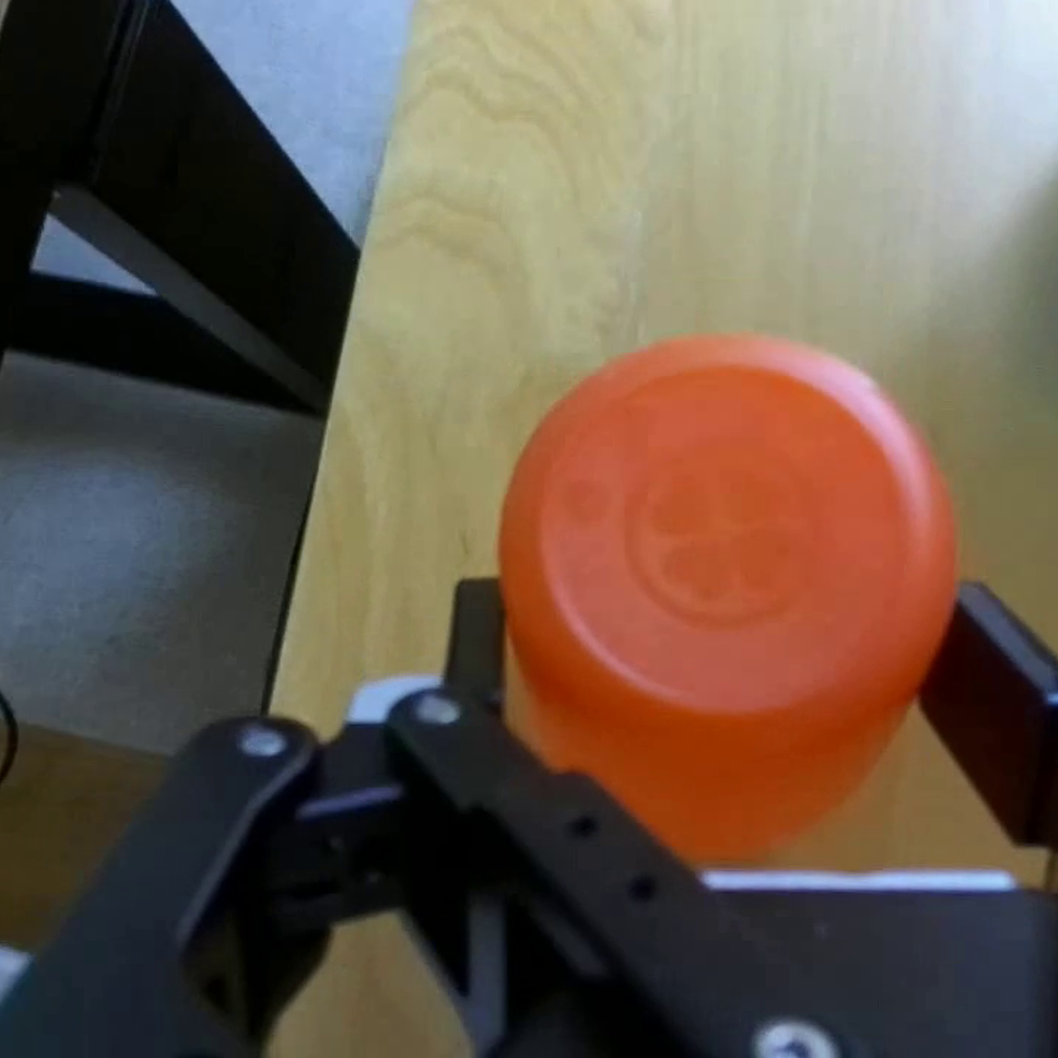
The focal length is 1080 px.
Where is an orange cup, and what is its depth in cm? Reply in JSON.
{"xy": [732, 553], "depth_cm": 13.1}
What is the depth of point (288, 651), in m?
0.26
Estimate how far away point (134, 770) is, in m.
1.09
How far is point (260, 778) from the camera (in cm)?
10.8
